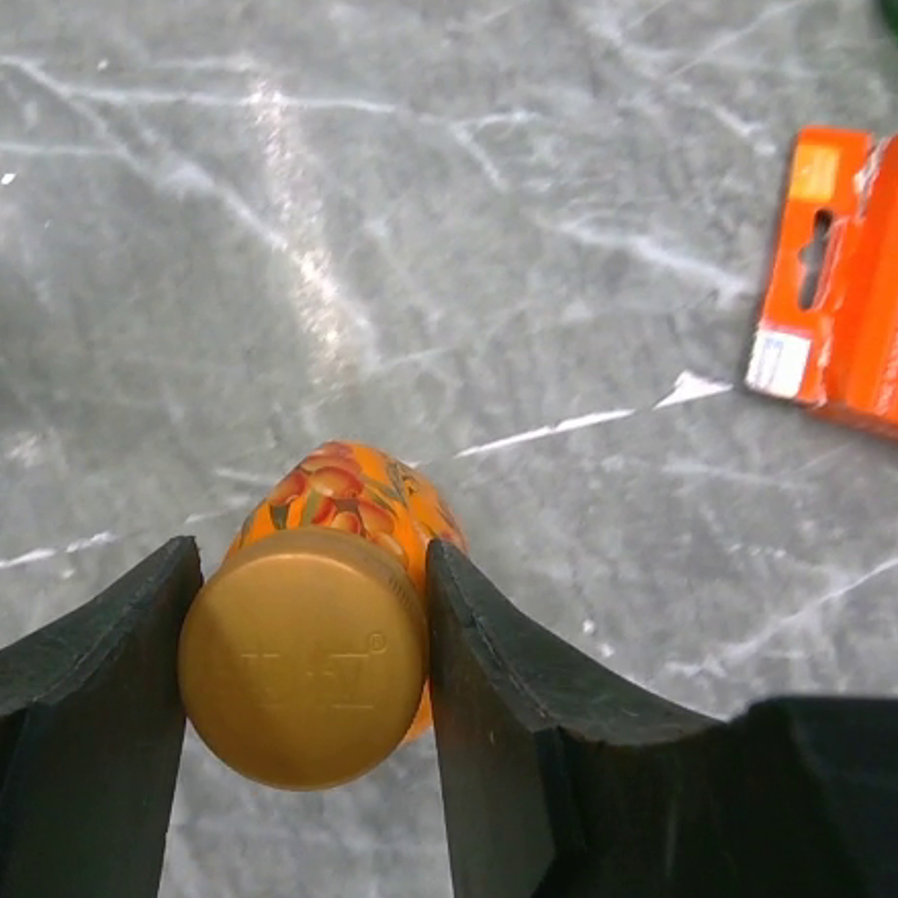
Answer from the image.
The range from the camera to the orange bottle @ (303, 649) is 122 mm.
